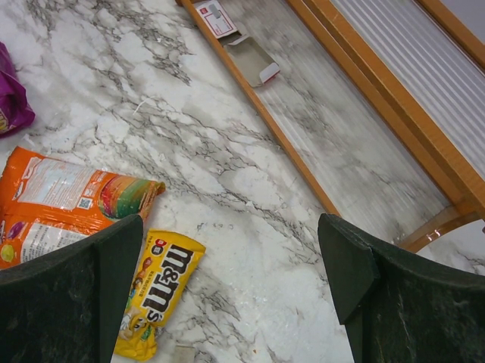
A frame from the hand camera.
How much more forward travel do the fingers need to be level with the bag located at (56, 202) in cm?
9.5 cm forward.

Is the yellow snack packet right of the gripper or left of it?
Looks like left.

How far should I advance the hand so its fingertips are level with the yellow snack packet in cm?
5.7 cm.

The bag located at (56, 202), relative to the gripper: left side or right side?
For the bag located at (56, 202), it's left.

